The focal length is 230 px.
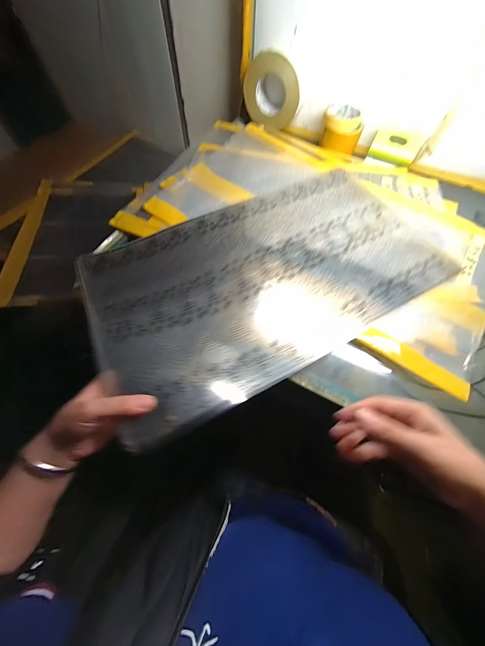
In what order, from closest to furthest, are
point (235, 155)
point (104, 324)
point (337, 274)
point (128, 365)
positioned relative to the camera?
1. point (128, 365)
2. point (104, 324)
3. point (337, 274)
4. point (235, 155)

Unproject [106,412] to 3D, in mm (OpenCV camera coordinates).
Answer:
(-137, 90, 233)

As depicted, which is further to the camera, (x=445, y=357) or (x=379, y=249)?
(x=379, y=249)

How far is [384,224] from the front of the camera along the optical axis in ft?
1.507

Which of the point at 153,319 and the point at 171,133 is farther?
the point at 171,133

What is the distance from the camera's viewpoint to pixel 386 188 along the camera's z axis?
0.517 m

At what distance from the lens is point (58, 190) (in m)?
0.771

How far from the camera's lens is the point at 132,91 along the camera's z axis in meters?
0.897

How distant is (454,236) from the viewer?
44.6 cm

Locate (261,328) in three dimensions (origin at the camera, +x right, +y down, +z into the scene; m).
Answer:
(0.029, 0.008, 0.346)

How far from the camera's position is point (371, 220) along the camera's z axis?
0.463 metres

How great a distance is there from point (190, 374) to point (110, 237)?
32.8 centimetres

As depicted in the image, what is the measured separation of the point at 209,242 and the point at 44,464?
0.377m

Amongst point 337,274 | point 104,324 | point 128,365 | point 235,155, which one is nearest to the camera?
point 128,365

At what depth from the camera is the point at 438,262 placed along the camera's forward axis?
42.0 cm

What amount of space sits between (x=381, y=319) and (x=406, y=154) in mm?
443

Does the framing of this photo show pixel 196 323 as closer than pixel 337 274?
Yes

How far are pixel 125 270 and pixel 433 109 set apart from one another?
2.411 feet

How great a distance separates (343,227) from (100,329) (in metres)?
0.456

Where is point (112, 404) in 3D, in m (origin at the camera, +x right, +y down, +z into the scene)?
(-0.134, 0.084, 0.239)

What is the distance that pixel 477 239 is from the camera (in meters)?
0.448

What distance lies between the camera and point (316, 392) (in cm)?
32.9

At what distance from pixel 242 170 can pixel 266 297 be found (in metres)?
0.333
